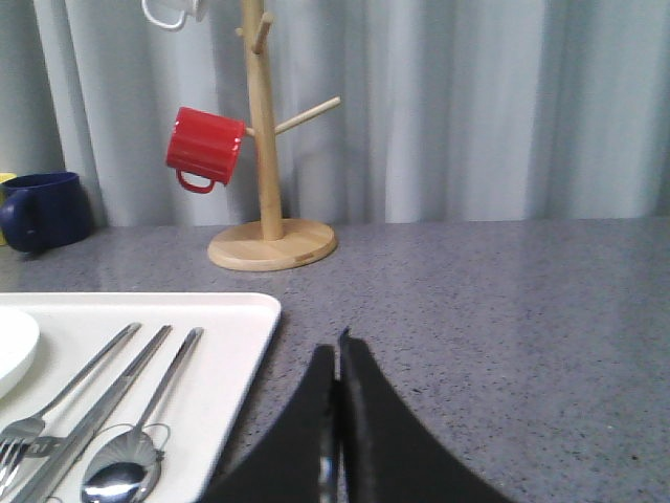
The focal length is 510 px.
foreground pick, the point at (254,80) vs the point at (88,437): The point at (88,437)
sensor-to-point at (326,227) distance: 62.6 cm
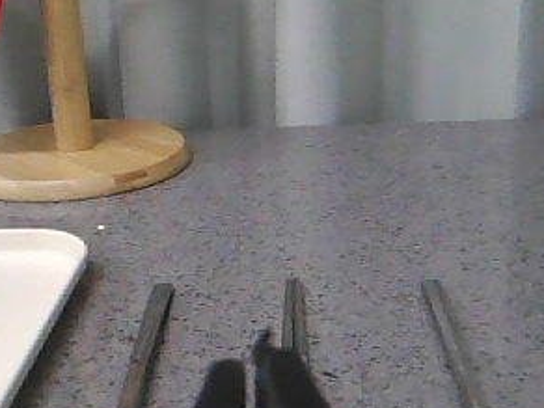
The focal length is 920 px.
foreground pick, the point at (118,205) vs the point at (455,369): The point at (455,369)
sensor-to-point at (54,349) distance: 36.8 cm
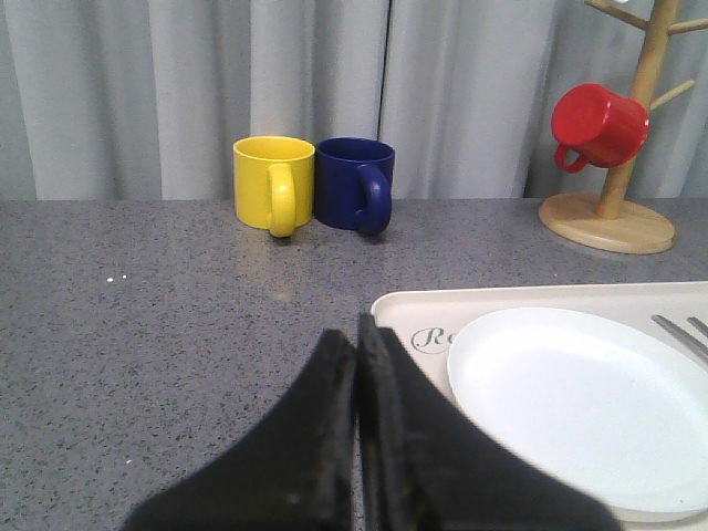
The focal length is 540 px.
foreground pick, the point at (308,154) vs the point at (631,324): The point at (631,324)
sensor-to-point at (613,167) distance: 61.5 cm
